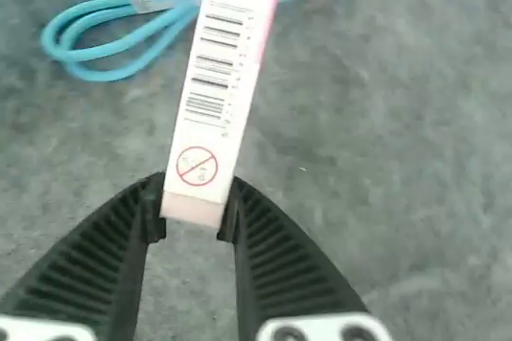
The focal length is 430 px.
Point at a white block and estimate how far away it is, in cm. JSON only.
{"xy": [215, 92], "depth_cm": 10.8}
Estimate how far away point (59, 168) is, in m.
0.23
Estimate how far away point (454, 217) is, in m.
0.25
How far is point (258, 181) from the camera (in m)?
0.24
